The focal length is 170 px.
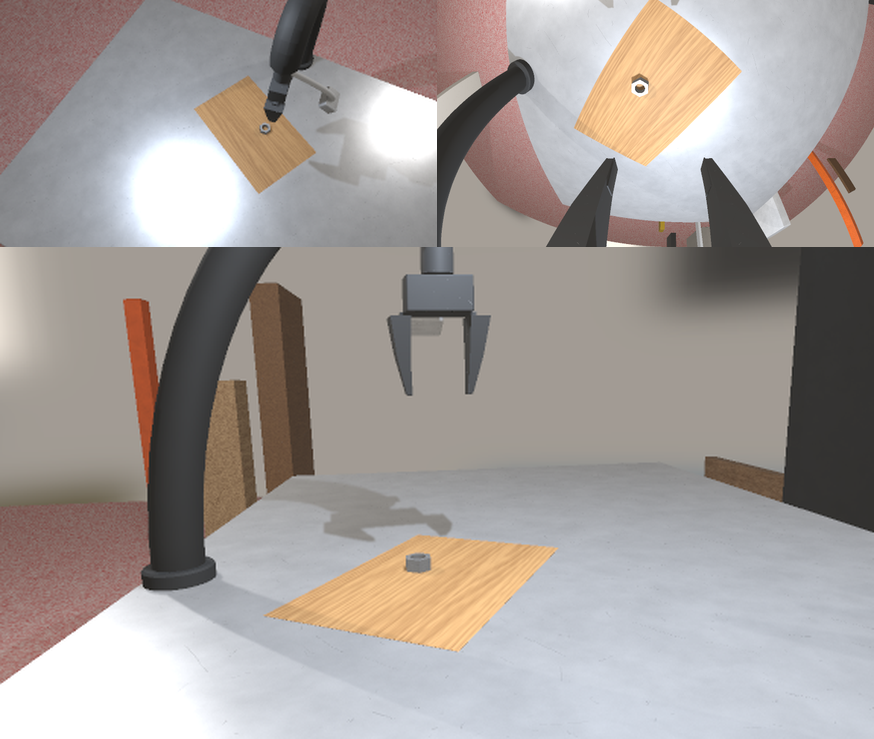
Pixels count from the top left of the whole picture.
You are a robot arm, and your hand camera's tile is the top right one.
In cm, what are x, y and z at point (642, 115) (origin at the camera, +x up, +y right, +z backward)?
(1.8, -3.0, -37.8)

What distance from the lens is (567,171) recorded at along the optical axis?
1.715 ft

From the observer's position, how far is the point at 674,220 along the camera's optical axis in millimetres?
722

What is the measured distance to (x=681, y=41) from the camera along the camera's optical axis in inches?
11.03

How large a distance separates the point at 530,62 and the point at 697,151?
490 mm

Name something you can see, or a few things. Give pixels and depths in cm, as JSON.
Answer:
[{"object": "nut", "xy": [639, 91], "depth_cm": 33.4}]

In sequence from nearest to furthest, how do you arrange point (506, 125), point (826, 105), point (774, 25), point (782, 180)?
point (774, 25), point (826, 105), point (782, 180), point (506, 125)

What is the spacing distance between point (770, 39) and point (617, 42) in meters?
0.314

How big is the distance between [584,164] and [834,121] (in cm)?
249.3

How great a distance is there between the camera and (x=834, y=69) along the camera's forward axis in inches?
10.32

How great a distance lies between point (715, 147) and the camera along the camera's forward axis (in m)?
0.431

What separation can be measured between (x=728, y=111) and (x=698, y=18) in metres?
0.218

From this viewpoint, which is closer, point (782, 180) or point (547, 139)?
point (547, 139)

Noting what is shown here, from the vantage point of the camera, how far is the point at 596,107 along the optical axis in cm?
36.9

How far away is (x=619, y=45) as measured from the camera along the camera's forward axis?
28.7 cm

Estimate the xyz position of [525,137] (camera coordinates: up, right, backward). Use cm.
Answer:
(-15.9, -141.3, -142.3)

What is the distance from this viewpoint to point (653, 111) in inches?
14.61

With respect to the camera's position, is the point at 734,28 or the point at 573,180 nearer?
the point at 734,28
